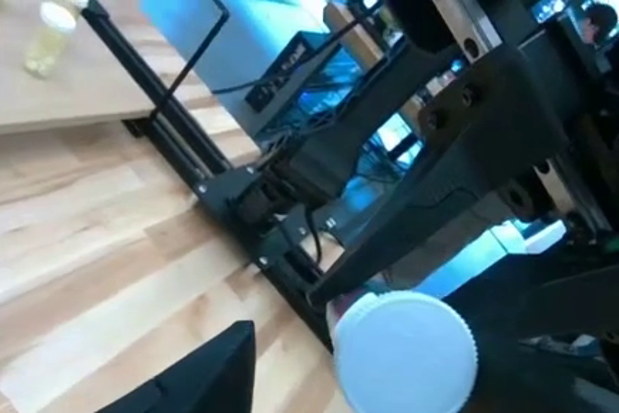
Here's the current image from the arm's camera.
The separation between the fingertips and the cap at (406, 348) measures 2.9 centimeters.
